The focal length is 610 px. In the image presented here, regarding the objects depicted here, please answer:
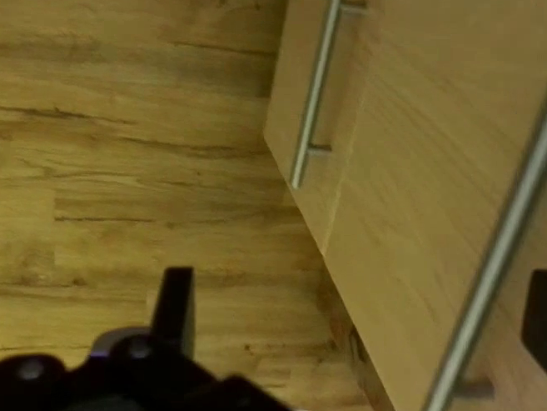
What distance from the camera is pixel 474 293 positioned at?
0.955 ft

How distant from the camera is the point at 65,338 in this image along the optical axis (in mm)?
1039

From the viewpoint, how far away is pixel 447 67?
14.87 inches

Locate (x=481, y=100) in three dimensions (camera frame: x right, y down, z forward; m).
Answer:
(0.114, -0.057, 0.341)

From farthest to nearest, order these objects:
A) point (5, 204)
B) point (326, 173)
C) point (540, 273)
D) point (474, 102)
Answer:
1. point (5, 204)
2. point (326, 173)
3. point (474, 102)
4. point (540, 273)

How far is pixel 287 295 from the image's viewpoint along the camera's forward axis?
3.569 ft

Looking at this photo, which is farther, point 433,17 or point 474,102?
point 433,17

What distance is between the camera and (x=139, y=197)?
93.9 cm

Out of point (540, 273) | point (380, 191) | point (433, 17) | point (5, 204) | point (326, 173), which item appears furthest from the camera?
point (5, 204)

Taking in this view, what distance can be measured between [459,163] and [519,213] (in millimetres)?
89

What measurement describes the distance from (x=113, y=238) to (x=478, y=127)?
73.2 cm

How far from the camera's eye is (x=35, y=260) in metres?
0.957

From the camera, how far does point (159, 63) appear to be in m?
0.849

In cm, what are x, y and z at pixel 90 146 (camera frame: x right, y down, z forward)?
(-26.9, -8.6, 88.7)

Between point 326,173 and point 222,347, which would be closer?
point 326,173

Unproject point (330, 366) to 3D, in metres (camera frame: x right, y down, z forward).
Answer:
(0.110, 0.314, 1.191)

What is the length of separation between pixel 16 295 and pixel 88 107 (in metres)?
0.348

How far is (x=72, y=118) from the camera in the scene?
862mm

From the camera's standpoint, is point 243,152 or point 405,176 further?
point 243,152

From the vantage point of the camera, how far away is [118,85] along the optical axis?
33.60 inches

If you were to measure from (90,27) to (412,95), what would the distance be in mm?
540

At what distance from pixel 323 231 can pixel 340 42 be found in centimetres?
17.2

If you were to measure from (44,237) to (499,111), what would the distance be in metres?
0.786
